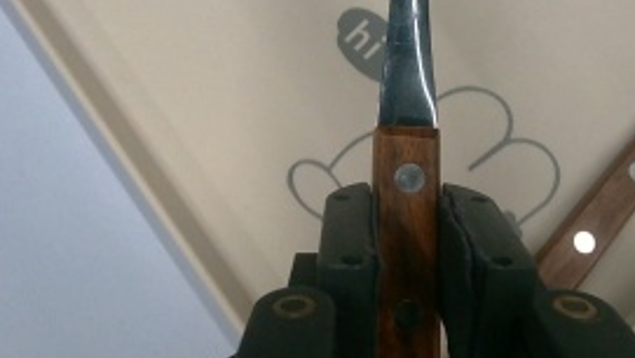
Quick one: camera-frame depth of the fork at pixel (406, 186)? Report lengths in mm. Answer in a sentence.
It's about 93mm away.
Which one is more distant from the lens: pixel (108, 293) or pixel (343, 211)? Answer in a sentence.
Pixel (108, 293) is more distant.
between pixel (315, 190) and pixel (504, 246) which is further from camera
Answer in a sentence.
That's pixel (315, 190).
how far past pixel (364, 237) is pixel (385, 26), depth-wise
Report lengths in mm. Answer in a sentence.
Pixel (385, 26) is farther by 91mm.
